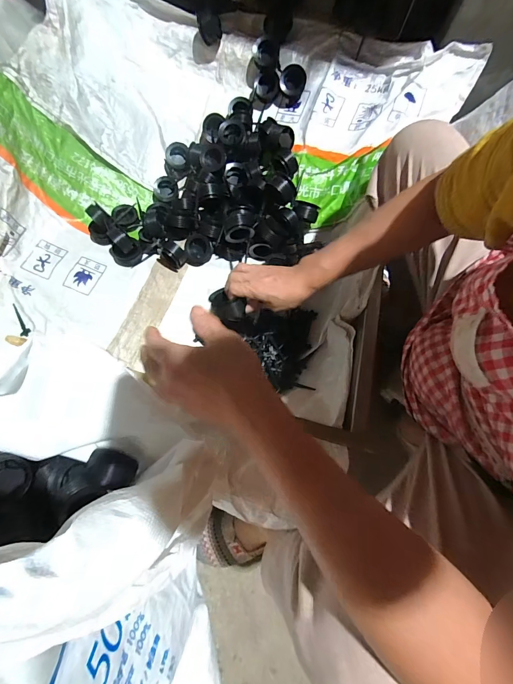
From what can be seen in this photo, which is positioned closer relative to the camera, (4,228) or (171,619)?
(171,619)

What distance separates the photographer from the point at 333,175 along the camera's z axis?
68.2cm

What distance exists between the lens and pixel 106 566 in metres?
0.221

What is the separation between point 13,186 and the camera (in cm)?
61.9

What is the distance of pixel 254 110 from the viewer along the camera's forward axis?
74.9 centimetres

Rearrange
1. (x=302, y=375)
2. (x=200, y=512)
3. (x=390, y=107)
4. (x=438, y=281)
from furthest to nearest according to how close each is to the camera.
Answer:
(x=390, y=107)
(x=302, y=375)
(x=438, y=281)
(x=200, y=512)

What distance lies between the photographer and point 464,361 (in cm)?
27.1

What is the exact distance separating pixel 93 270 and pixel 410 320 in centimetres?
71.0

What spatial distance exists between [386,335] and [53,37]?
38.01 inches

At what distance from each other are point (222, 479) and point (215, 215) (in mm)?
582

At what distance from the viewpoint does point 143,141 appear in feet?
2.367

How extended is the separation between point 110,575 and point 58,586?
39 mm

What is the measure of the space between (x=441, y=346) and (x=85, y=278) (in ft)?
2.204

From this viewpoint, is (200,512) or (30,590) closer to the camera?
(30,590)

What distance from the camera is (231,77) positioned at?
0.744 meters

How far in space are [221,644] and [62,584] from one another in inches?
20.57

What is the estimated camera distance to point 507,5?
65.5cm

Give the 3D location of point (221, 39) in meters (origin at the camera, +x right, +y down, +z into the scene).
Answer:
(-0.082, -0.701, 0.702)

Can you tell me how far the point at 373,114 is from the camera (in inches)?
27.01

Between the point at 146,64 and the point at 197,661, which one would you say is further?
the point at 146,64

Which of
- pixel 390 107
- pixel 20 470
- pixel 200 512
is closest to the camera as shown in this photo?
pixel 200 512

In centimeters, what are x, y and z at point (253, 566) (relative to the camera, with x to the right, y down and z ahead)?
(-0.8, 40.1, 59.5)

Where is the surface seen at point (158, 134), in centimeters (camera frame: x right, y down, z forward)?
(-23.8, -50.3, 73.4)
